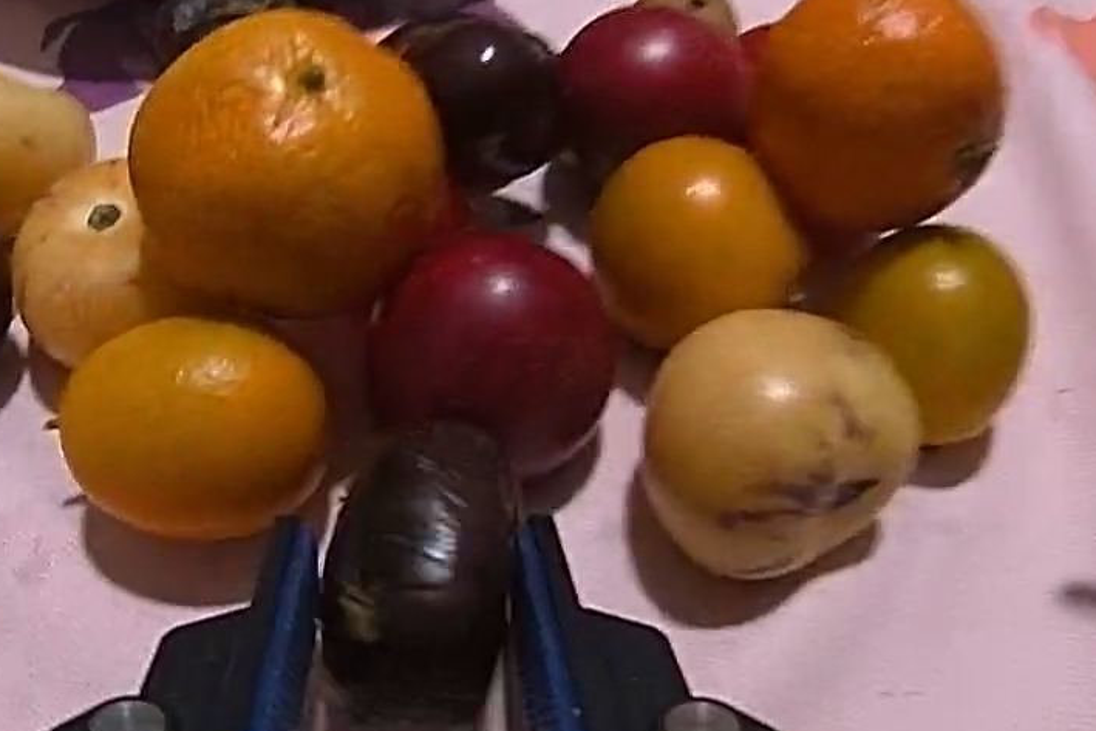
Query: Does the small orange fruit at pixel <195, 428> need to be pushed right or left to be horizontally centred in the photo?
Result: right
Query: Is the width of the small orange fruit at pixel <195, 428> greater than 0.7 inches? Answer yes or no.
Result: yes
